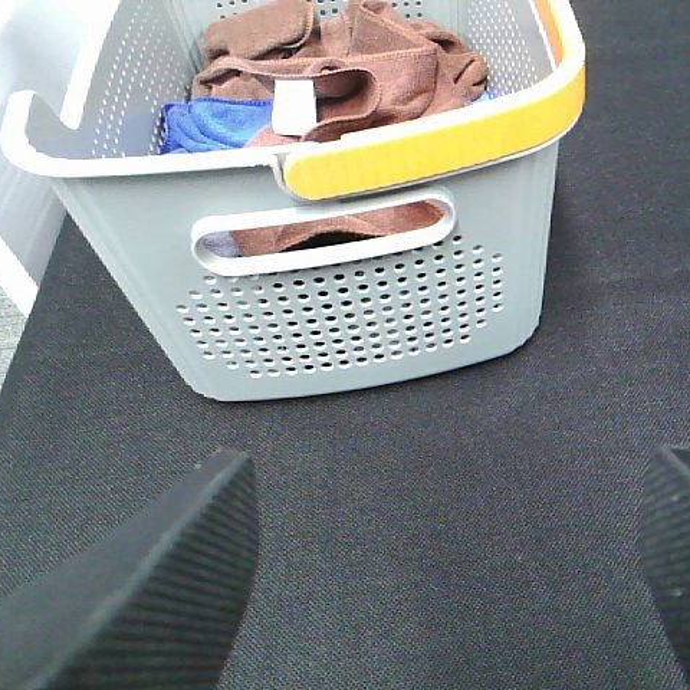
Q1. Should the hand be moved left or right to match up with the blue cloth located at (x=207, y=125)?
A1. left

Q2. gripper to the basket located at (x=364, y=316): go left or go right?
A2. left

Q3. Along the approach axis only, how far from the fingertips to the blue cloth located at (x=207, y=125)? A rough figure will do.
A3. 411 mm

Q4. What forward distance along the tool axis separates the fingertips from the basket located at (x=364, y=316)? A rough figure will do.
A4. 257 mm

